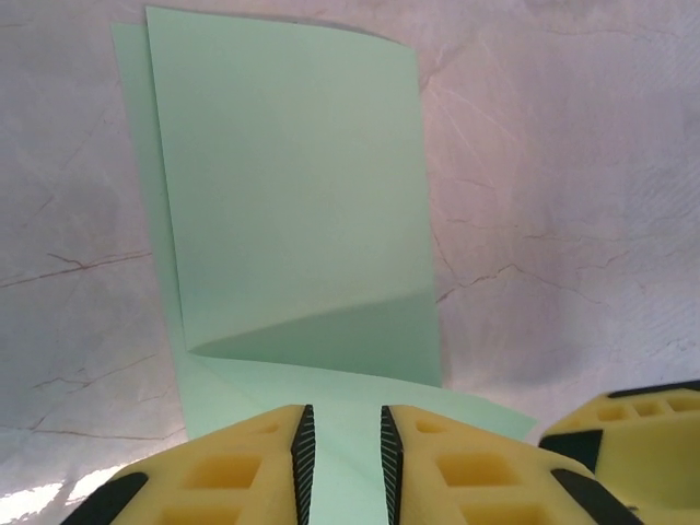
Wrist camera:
Compute the norm of the vector from the point at column 70, row 369 to the point at column 312, row 336. (in cm) Round it. Leave out the unit. 7
Compute the norm of the vector from the point at column 42, row 197 to the point at column 583, row 184. (in cm) Round it. Leave out the unit. 24
Compute the norm of the vector from the point at column 208, row 111 to the point at column 269, row 35. (in cm) Round it. Leave out the unit. 3
depth from camera for the point at column 583, row 184
(in cm) Round it. Leave out the unit. 23
Tell me the distance between the camera and the point at column 70, row 369. (in cm) Round it. Leave out the unit. 10
What's the z-distance of the point at column 42, row 197 from the camera? (in cm) Round it. Leave out the unit. 10
Is the point at column 312, row 336 or the point at column 208, row 111 the nearer one? point at column 208, row 111
Estimate depth: the point at column 510, row 380. (in cm) Round it. Leave out the unit. 20
